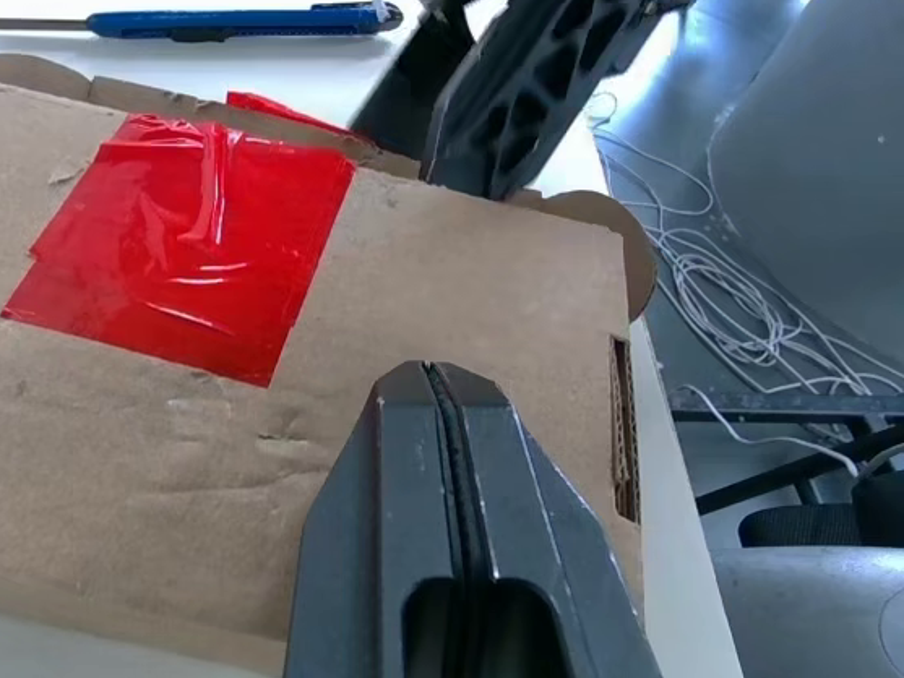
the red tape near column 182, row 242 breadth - 5.0 centimeters
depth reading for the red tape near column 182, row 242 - 11.7 centimeters
